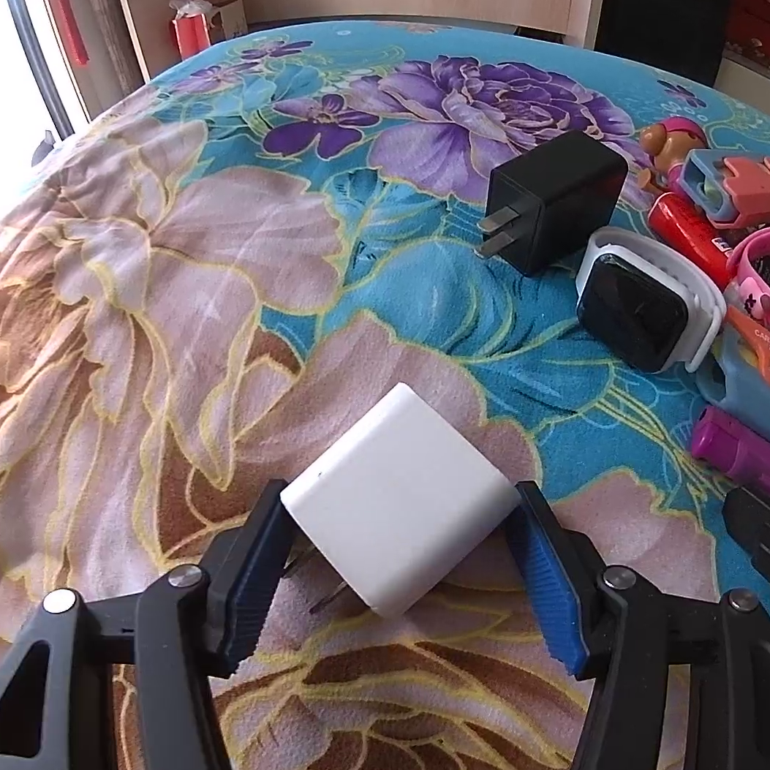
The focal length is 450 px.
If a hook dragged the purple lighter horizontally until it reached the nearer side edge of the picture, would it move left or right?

Right.

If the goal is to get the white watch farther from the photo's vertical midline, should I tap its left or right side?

Left.

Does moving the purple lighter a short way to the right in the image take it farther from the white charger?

Yes.

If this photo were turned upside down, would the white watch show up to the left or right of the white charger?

Left.

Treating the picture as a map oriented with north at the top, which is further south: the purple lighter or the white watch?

The purple lighter.

